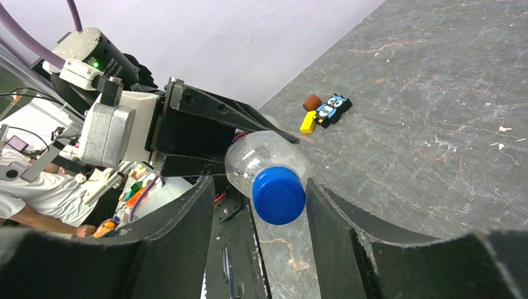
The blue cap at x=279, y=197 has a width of 28 millimetres.
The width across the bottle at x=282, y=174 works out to 51 millimetres.
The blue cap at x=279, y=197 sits 149 millimetres from the camera.
